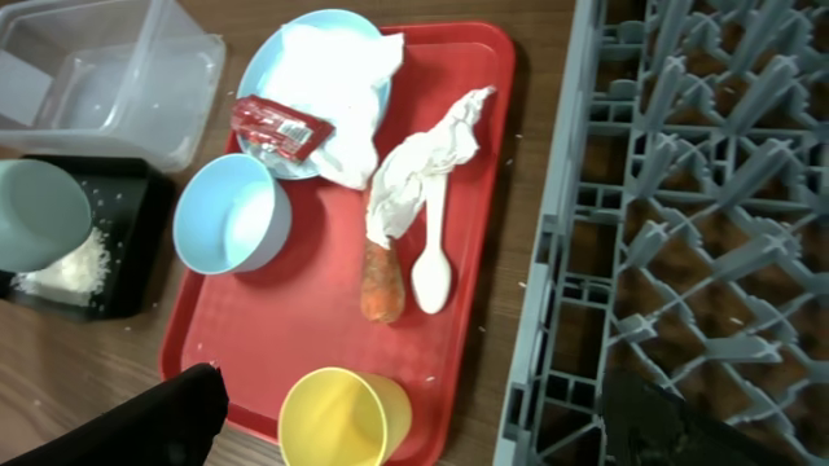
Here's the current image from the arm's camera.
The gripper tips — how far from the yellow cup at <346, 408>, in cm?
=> 24.3 centimetres
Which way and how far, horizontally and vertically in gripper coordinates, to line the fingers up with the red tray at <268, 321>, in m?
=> 0.136 metres to the left / 0.172 metres down
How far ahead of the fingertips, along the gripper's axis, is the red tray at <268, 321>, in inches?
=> 10.0 inches
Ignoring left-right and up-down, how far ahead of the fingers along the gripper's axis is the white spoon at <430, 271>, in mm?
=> 233 millimetres
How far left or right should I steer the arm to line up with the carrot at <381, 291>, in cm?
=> 2.4 centimetres to the left
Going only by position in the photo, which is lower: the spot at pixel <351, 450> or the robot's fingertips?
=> the spot at pixel <351, 450>
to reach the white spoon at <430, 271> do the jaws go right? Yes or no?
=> yes
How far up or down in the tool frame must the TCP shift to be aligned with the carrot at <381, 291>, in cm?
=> 10.9 centimetres down
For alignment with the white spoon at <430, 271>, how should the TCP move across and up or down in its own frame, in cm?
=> 1.5 centimetres to the right / 10.4 centimetres down
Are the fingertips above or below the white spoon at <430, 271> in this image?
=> below
